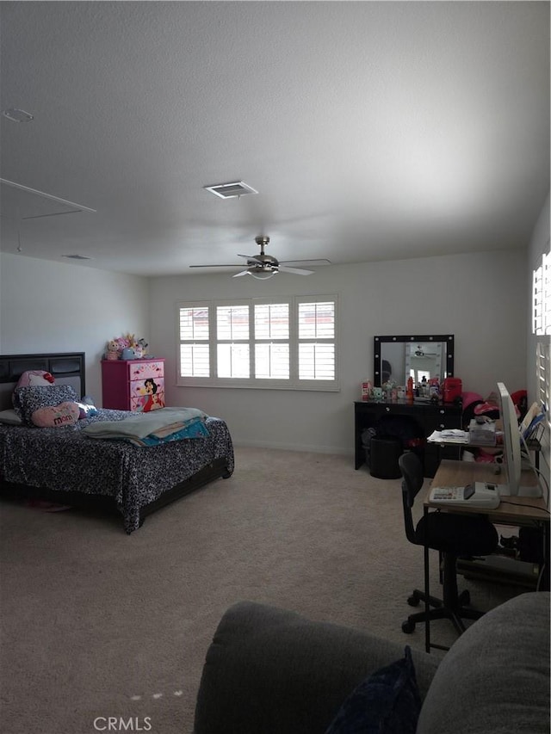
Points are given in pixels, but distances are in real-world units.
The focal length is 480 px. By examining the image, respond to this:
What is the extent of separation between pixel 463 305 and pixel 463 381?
2.91 feet

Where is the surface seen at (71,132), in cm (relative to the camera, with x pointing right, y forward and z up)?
(-96, 225, 111)

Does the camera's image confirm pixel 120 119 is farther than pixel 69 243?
No

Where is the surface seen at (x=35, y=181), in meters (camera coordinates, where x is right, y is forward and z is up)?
(-1.48, 2.93, 1.14)

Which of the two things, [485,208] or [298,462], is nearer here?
[485,208]

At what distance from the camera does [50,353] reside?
5.63 metres

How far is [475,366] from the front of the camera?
17.9 feet

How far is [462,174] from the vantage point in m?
2.81

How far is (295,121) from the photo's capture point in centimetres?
211

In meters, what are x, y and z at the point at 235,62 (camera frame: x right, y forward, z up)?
(-0.14, 1.67, 1.07)

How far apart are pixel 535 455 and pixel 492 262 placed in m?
3.05

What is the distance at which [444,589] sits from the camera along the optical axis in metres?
2.59

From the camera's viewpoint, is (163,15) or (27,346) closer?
(163,15)

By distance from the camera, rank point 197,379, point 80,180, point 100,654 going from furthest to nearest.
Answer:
point 197,379 > point 80,180 > point 100,654

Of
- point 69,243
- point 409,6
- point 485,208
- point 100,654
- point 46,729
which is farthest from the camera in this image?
point 69,243

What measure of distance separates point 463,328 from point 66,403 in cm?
446

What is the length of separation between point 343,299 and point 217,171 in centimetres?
362

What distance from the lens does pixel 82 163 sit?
103 inches

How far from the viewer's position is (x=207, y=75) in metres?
1.75

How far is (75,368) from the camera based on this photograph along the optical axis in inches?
233

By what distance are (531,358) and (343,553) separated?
2.47 meters

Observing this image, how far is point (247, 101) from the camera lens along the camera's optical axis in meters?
1.94

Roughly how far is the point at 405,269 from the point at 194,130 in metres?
4.06
